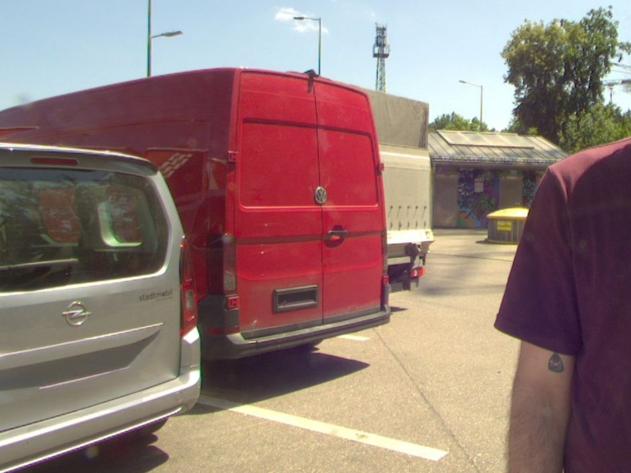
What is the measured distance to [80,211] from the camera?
415 centimetres

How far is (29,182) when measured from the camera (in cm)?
353

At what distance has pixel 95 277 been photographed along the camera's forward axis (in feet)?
11.8

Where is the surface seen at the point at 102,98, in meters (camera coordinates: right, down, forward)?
(-1.97, -1.22, 6.39)

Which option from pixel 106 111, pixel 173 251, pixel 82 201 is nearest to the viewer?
pixel 173 251

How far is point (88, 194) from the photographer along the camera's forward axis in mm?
4362

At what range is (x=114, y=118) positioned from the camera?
6194mm

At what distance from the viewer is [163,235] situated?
403cm

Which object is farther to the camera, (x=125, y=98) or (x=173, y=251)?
(x=125, y=98)

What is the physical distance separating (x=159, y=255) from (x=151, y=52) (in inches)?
1028

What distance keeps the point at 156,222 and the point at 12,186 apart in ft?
2.81

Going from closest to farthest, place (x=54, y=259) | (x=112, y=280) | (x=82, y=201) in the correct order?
(x=54, y=259)
(x=112, y=280)
(x=82, y=201)

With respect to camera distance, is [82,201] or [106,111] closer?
[82,201]

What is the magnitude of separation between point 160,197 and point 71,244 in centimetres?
63

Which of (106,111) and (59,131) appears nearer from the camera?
(106,111)

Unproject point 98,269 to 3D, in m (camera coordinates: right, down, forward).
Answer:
(-1.16, 0.16, 3.74)

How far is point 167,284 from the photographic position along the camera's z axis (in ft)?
13.2

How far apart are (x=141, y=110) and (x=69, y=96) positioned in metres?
1.33

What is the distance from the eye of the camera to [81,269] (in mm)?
3625

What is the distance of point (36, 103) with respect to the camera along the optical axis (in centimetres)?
739

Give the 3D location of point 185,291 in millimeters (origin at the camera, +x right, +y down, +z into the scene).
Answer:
(-769, 297, 4024)

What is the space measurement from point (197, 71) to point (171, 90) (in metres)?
0.32

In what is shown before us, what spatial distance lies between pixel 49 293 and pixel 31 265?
0.18 meters
